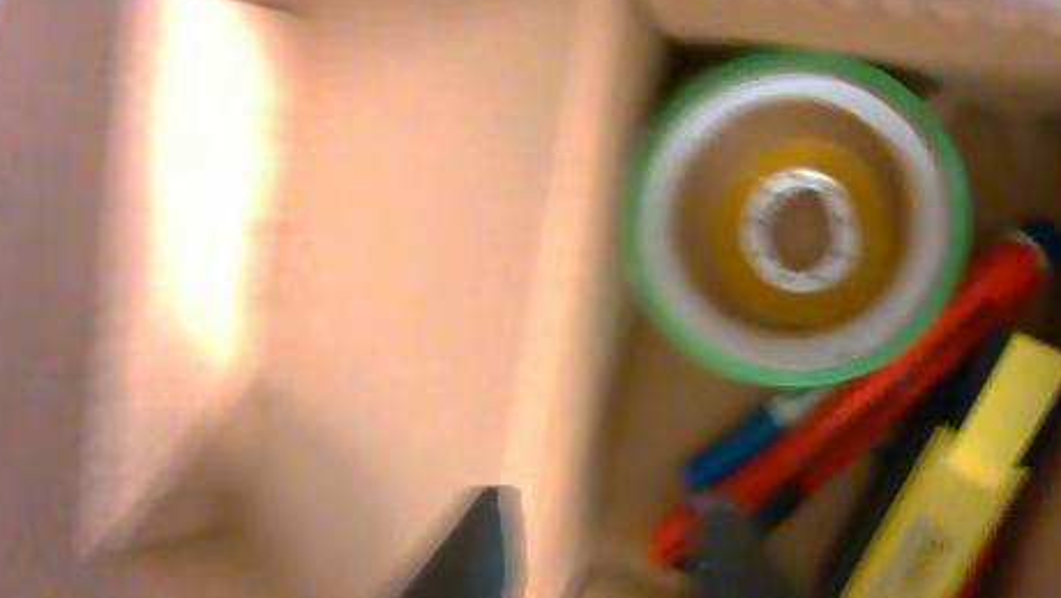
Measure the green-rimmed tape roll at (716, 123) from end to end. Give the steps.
Real size ≈ 9.2 cm
Edges: (623, 219), (969, 219)
Apparent size = 969 - 623 = 346 px
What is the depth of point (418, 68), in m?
0.198
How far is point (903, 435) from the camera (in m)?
0.235
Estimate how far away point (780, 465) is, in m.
0.239
